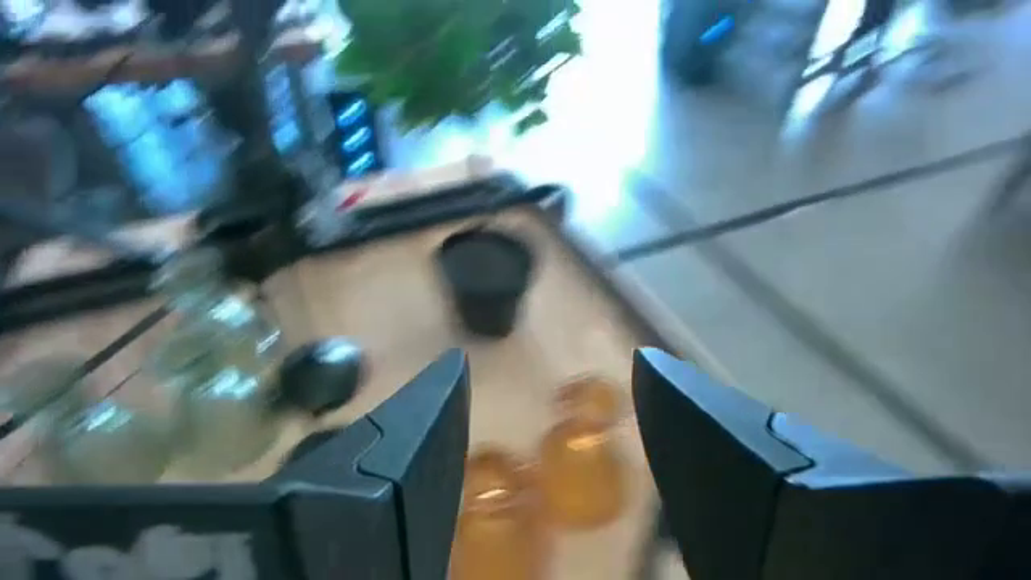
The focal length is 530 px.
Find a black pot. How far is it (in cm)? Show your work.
Position in the image: (485, 258)
Edge pixels: (484, 229), (484, 335)
Size in pixels = 335 - 229 = 106 px
Real size ≈ 13.0 cm
Depth = focal length · real size / size in pixels = 530 · 13.0 / 106 = 65.0 cm
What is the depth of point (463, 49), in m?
0.367
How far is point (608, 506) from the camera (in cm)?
32.1
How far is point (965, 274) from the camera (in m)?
2.093
